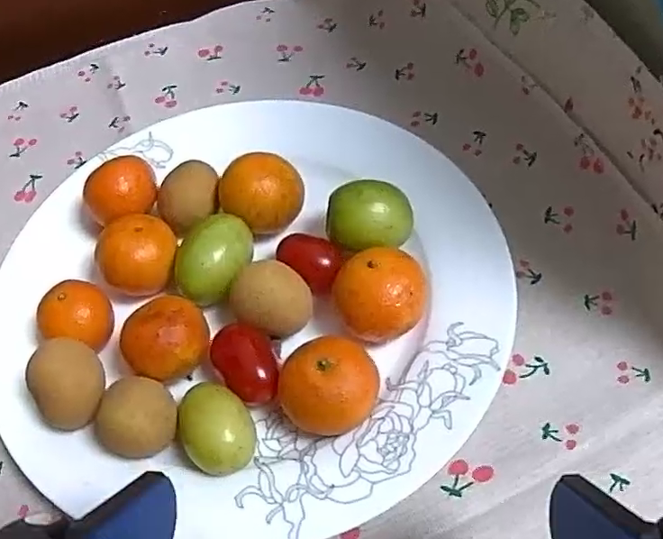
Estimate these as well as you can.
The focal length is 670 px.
How far back from the lens is the point at [288, 36], in cm? A rough figure will do. ~37 centimeters
Quick check: how far is the point at [141, 236] from the white plate at pixel [461, 259], in cm? A rough figure will do. ~12 centimeters
From the camera, how far is the point at [313, 4], in cm? A rough figure will do. ~38 centimeters
Say the depth of the point at [305, 490]. Use cm. A rough figure will do. ~20 centimeters
